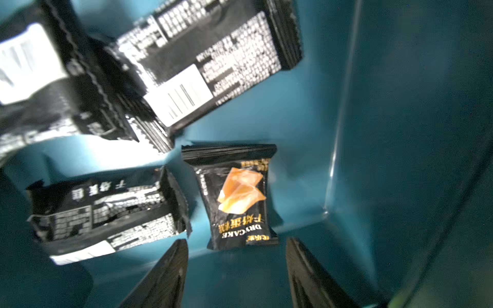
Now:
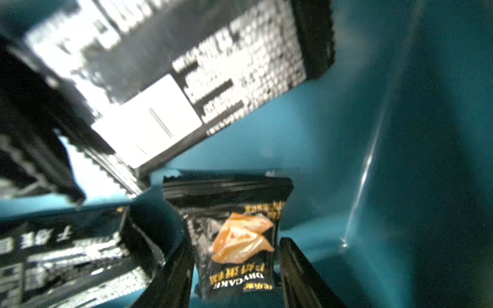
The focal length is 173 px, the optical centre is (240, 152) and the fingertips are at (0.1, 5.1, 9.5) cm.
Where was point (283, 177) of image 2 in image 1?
[270, 144]
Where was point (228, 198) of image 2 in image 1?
[228, 157]
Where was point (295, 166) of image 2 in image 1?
[280, 137]
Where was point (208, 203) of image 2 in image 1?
[215, 161]
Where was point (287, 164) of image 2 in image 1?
[274, 136]
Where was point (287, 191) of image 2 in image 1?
[272, 151]
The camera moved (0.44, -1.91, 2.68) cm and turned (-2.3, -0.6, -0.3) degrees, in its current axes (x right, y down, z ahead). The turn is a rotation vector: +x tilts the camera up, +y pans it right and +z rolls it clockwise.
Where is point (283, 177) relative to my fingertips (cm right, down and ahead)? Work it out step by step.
In image 1: (270, 144)
Lens distortion: small, but non-square pixels can throw off triangulation
Depth ~ 8.5 cm
Right of the camera = (x - centre x) * depth / focal length = (283 - 240) * 8.5 / 173 = 2.1 cm
Down from the camera = (y - centre y) * depth / focal length = (177 - 152) * 8.5 / 173 = 1.2 cm
From the fingertips = (right, down, depth) - fingertips = (2.1, 1.2, 8.5) - (0.1, 5.1, 9.5) = (2.0, -3.9, -1.0) cm
Between the fingers? no
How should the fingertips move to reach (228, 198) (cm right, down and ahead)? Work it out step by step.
In image 1: (228, 157)
Lens distortion: small
Without the rotation = (228, 157) rotated by (2.3, 0.6, 0.3) degrees = (230, 150)
Parallax in y = 150 - 198 = -48 px
Pixels from centre = 150 - 152 = -2 px
Depth = (focal length * move down - pixels from centre * move ahead) / parallax = (173 * (-1.91) - (-2) * 2.68) / (-48) = (-330.43 - (-5.36)) / (-48) = -325.07 / (-48) = 6.8 cm
Right of the camera = (x - centre x) * depth / focal length = (228 - 240) * 6.8 / 173 = -0.5 cm
Down from the camera = (y - centre y) * depth / focal length = (198 - 152) * 6.8 / 173 = 1.8 cm
From the fingertips = (right, down, depth) - fingertips = (-0.5, 1.8, 6.8) - (0.1, 5.1, 9.5) = (-0.6, -3.3, -2.7) cm
Between the fingers? no
